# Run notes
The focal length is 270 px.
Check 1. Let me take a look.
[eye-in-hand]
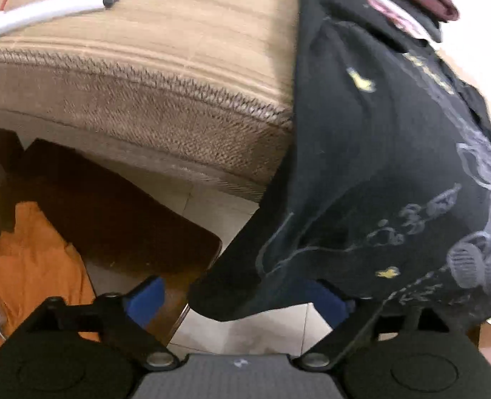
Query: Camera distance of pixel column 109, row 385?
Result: ~4.3cm
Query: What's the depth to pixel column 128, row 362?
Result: ~5.3cm
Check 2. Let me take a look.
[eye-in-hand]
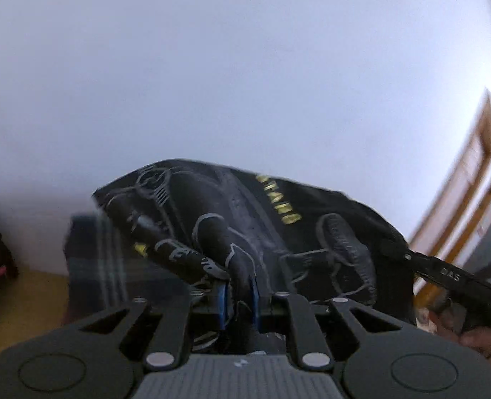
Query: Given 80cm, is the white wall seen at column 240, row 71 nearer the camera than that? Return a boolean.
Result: True
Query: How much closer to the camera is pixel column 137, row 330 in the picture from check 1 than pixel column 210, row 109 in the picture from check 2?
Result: 39.3cm
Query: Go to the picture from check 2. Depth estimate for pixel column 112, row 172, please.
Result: ~45.3cm
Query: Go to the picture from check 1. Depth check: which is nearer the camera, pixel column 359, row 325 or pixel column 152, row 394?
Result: Pixel column 152, row 394
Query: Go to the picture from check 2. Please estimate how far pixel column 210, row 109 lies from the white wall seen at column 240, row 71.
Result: ~8.7cm
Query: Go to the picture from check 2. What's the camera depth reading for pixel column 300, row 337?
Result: ~6.8cm
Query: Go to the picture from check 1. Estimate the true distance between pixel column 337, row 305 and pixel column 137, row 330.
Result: ~8.1cm
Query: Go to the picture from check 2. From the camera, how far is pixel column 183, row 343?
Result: ~6.5cm
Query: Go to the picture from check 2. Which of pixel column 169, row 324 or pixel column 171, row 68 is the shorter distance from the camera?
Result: Pixel column 169, row 324
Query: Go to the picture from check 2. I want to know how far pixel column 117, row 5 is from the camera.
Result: ~29.8cm
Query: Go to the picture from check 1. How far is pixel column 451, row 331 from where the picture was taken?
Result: ~6.0cm
